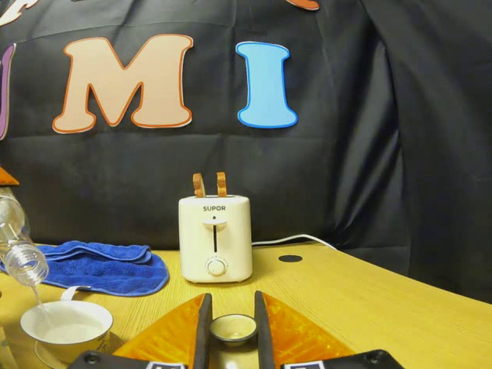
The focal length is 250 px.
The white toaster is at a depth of 16.8 in.
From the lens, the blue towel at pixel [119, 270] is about 16.8 in away.
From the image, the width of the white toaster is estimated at 5.1 in.
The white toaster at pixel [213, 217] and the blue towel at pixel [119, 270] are 8.8 in apart.
